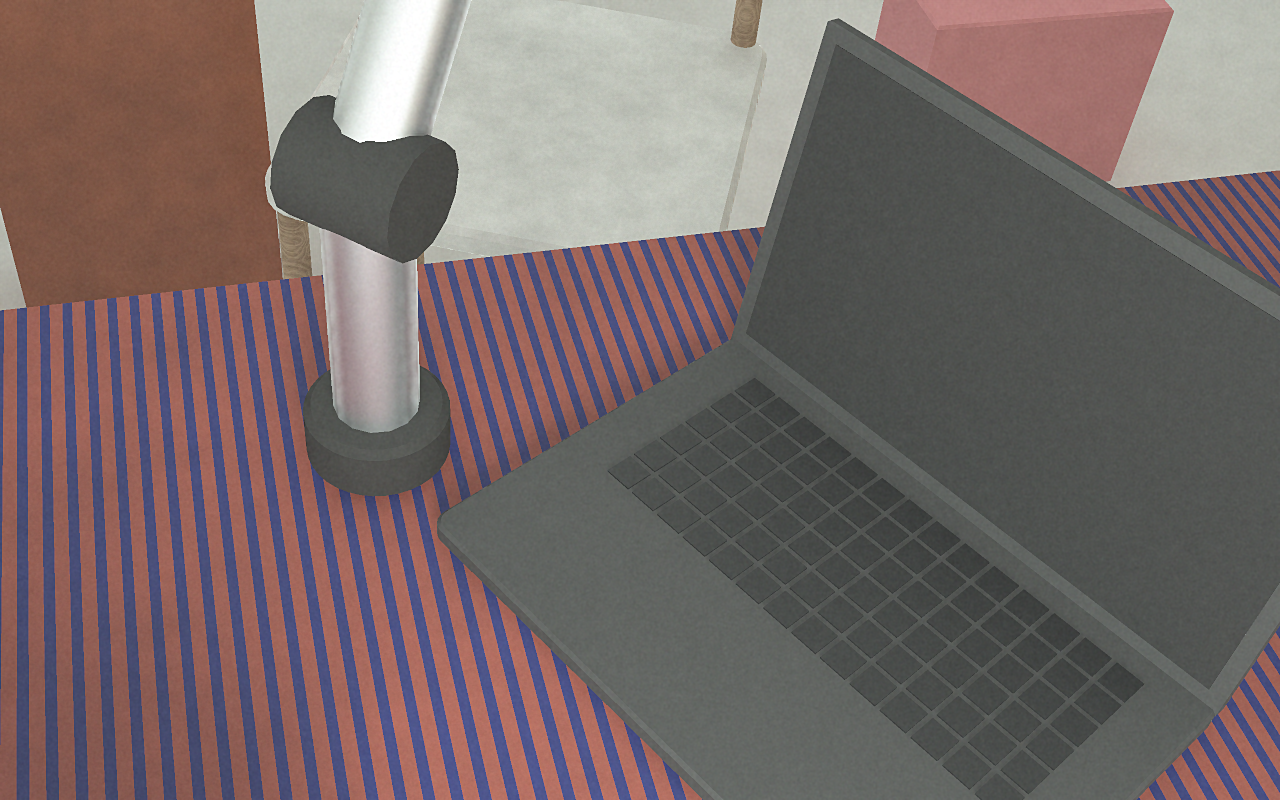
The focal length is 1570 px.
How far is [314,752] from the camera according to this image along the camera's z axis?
705 mm

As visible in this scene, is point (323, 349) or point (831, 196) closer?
point (831, 196)

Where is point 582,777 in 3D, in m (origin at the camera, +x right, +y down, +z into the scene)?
(-0.026, 0.170, 0.707)

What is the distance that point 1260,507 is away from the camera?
694 mm

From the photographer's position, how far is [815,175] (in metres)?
0.816

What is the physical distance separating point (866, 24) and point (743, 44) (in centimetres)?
98.6

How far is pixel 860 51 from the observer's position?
2.526 ft

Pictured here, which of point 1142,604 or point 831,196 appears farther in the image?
point 831,196

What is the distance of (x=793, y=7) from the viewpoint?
103.92 inches

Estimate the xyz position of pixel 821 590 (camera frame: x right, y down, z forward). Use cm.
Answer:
(9.0, 9.4, 77.7)

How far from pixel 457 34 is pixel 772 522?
292 mm

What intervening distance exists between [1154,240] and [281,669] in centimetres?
44.2

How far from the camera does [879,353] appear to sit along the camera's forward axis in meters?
0.825

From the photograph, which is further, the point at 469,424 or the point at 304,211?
the point at 469,424

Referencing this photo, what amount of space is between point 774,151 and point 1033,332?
163.7 centimetres

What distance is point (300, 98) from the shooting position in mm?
2344

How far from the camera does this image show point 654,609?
0.761 m
